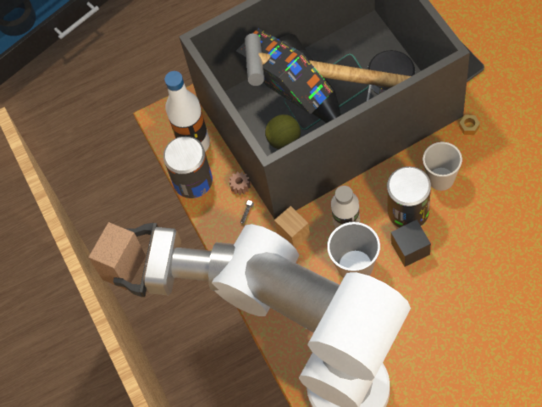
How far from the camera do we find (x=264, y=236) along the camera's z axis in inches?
78.13

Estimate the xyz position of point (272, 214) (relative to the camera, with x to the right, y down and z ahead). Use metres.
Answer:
(0.002, 0.021, 2.191)

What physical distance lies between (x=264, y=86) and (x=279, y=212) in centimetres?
28.0

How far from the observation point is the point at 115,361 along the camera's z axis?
191.2 centimetres

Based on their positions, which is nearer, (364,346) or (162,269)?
(364,346)

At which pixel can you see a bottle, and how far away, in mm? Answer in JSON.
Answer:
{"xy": [345, 207], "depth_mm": 2078}

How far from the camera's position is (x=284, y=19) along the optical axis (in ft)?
7.297

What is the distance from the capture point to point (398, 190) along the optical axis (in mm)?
2077

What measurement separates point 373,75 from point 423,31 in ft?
0.442

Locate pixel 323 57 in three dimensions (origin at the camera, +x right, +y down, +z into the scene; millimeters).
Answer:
(99, -279, 2328)

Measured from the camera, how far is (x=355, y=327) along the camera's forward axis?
1663 mm

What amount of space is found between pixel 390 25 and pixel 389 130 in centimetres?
28.3

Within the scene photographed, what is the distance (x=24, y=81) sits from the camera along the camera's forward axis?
342.7 centimetres

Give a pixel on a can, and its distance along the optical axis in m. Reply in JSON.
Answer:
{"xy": [188, 167], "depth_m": 2.133}

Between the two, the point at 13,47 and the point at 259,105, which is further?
the point at 13,47

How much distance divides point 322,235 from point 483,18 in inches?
21.33

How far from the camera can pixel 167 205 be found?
3221mm

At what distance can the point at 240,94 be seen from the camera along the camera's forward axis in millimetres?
2310

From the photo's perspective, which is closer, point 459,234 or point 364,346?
point 364,346
